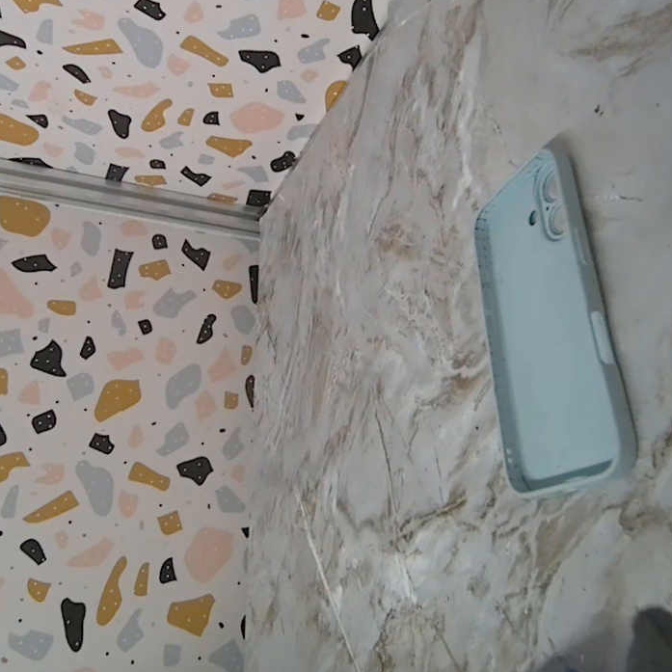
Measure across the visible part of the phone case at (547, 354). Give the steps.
True size ~ 15.0 cm
Edge pixels: (507, 183), (578, 486)
Size in the image = sqrt((578 - 507)**2 + (486 - 183)**2) = 311 px
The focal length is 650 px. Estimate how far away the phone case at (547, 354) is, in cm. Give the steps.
Depth = focal length * true size / size in the image = 650 * 15.0 / 311 = 31.4 cm
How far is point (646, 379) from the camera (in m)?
0.26
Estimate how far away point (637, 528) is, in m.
0.25
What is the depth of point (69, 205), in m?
0.86
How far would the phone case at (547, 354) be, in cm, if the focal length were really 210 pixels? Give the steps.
Depth = focal length * true size / size in the image = 210 * 15.0 / 311 = 10.1 cm
